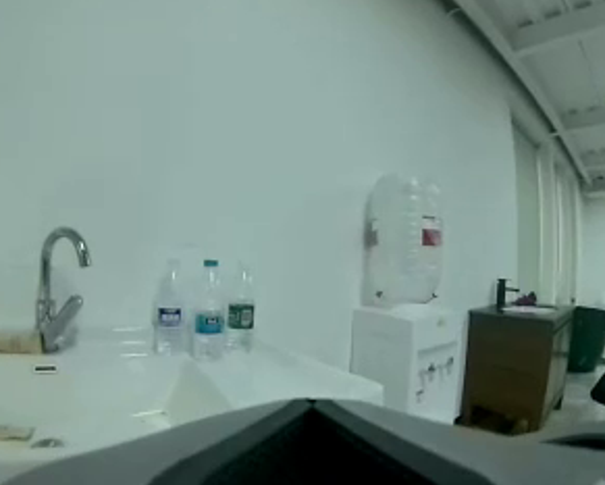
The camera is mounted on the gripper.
<question>The faucet at column 55, row 329 and point column 450, row 100: which of them is farther from the lens?</question>
<answer>point column 450, row 100</answer>
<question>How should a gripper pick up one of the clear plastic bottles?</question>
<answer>Grip it gently around the middle so the thin plastic doesn't crumple, and keep it upright.</answer>
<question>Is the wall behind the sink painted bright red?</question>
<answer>No, it's white.</answer>
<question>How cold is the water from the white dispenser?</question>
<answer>Can't tell from the photo.</answer>
<question>how much deeper in the frame is point column 408, row 109 than point column 136, row 177
(Unit: cm) A rough figure will do. Number only.</question>
<answer>64</answer>
<question>What distance is point column 304, row 55 from the camera at? (Unit: cm) A rough figure will do. Number only.</question>
<answer>100</answer>
